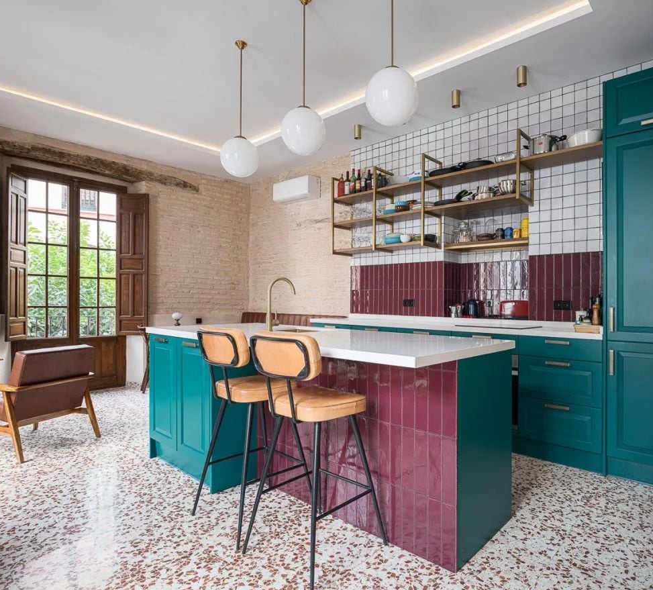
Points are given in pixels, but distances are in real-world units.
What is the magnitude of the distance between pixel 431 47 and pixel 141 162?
4327 millimetres

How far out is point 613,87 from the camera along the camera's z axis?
3.02 metres

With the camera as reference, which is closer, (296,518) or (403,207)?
(296,518)

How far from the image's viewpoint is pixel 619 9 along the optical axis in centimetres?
277

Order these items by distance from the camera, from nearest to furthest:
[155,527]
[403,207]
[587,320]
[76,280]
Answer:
1. [155,527]
2. [587,320]
3. [403,207]
4. [76,280]

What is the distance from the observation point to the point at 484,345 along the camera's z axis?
2.05 metres

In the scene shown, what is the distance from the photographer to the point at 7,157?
16.9ft

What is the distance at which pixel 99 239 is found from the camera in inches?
233

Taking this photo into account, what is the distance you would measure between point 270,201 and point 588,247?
4715mm

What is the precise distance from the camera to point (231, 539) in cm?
218

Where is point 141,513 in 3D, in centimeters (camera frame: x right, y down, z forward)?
(-106, 126, 246)

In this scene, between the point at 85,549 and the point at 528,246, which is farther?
the point at 528,246

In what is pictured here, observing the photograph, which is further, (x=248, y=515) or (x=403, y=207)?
(x=403, y=207)

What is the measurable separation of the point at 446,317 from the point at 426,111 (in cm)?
213

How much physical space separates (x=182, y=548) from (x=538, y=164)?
3.92 metres

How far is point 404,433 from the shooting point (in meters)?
2.09

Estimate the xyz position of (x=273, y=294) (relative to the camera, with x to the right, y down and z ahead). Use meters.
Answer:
(-0.85, -0.01, 6.90)

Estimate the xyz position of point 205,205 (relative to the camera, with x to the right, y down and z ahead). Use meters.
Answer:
(-1.92, -1.41, 6.79)

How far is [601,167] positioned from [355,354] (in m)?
2.94

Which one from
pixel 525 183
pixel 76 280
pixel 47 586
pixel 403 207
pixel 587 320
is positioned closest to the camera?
pixel 47 586

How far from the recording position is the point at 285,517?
241 centimetres

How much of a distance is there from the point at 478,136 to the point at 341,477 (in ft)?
12.2

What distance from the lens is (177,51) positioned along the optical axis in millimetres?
3687
